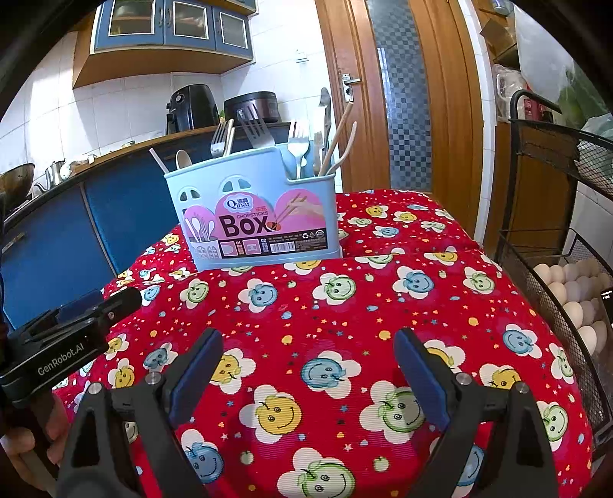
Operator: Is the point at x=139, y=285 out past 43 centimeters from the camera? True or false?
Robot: false
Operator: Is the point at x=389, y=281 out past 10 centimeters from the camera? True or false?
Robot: true
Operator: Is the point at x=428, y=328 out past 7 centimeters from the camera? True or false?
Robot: true
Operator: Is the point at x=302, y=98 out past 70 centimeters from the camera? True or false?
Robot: true
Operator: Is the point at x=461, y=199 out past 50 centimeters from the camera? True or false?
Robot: true
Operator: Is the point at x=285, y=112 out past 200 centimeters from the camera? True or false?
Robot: false
